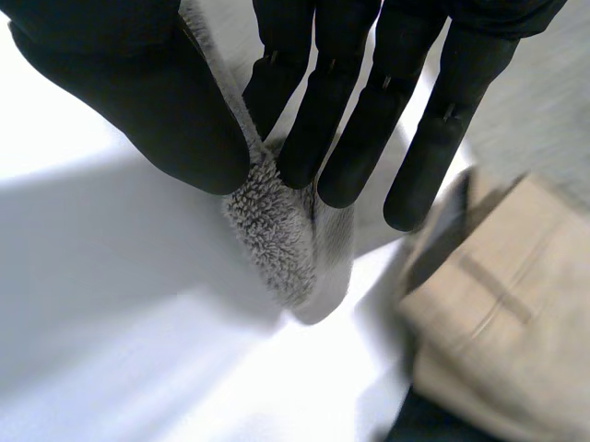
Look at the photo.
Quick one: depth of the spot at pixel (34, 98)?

19.0 centimetres

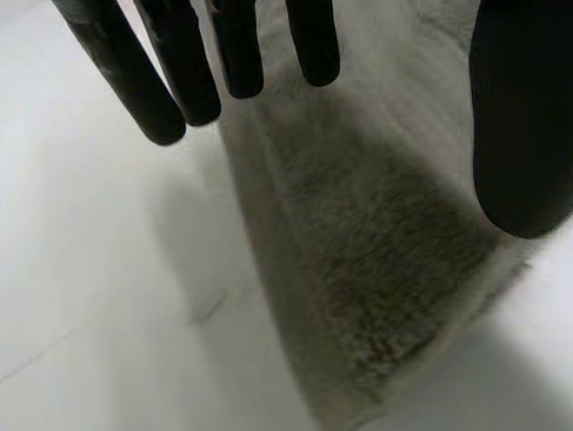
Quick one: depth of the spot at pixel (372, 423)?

12.0 centimetres

